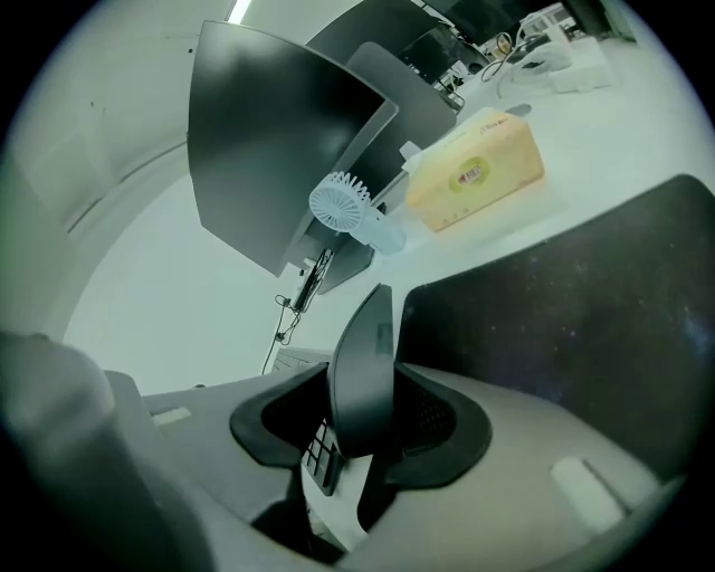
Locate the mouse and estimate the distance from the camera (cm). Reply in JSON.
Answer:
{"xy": [363, 375], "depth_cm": 8.6}

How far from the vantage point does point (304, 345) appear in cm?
34.0

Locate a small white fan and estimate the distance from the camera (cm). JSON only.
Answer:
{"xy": [342, 206], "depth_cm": 18.3}

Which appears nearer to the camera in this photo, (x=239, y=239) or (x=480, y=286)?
(x=480, y=286)

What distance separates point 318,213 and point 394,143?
261mm

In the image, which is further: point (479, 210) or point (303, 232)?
point (303, 232)

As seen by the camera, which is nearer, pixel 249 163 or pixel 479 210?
pixel 479 210

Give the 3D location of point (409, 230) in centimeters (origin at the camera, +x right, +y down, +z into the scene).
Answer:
(7.0, -7.2, 22.3)

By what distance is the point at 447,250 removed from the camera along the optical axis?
14.6 cm

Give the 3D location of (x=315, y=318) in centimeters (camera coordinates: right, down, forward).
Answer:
(-9.7, 8.2, 36.9)

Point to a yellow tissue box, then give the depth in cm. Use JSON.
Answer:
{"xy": [475, 172], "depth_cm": 10.4}

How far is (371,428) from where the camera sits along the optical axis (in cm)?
7.6

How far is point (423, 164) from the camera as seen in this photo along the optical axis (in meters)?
0.139

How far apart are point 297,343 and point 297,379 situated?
0.346m

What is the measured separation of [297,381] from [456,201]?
0.179m

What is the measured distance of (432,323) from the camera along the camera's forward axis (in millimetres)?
121

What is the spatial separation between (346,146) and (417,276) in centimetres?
17.4

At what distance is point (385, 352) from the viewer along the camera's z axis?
0.306 feet

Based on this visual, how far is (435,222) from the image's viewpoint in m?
0.157

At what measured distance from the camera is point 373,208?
195 millimetres
